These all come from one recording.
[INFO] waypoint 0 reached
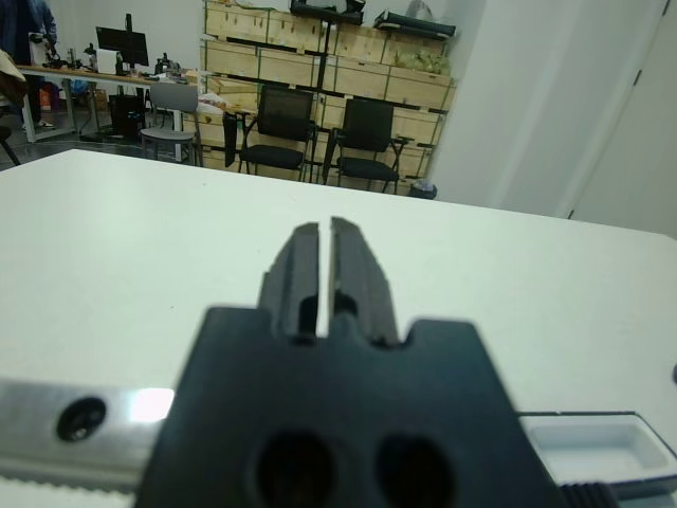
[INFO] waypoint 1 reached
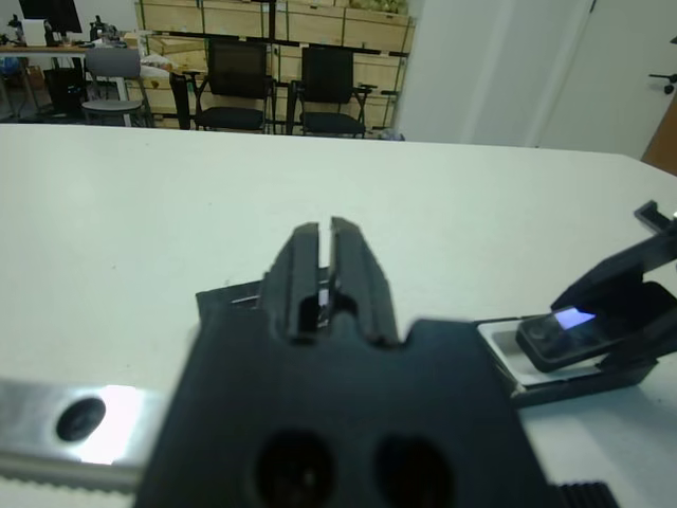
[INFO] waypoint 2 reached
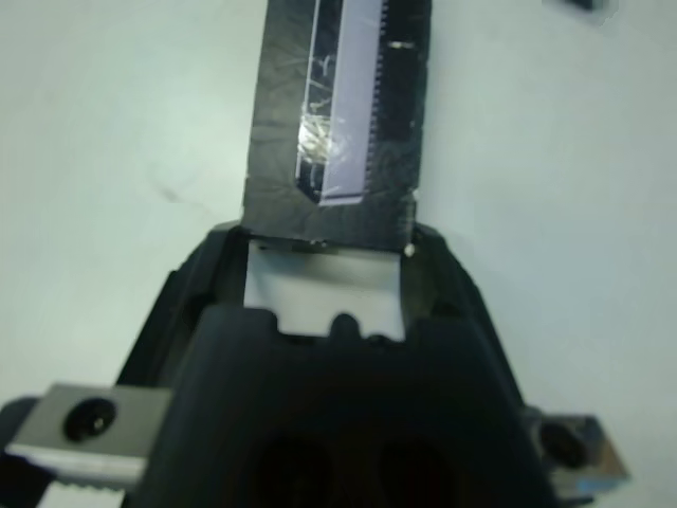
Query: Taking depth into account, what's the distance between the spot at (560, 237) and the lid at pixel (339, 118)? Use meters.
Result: approx. 0.10 meters
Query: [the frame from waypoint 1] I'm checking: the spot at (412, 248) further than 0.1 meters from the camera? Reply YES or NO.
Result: YES
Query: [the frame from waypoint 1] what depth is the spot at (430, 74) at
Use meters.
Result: approx. 2.50 meters
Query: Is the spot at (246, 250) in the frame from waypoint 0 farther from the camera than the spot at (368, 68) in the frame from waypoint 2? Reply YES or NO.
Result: YES
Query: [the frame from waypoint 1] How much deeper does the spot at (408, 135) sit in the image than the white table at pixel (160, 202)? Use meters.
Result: approx. 2.42 meters
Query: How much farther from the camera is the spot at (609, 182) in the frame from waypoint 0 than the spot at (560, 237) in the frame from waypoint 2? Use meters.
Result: 2.12 meters
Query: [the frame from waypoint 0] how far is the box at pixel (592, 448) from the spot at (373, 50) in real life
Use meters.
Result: approx. 3.06 meters
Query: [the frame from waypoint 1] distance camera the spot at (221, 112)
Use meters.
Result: approx. 2.16 meters
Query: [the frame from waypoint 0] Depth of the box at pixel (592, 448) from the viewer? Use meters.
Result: approx. 0.20 meters
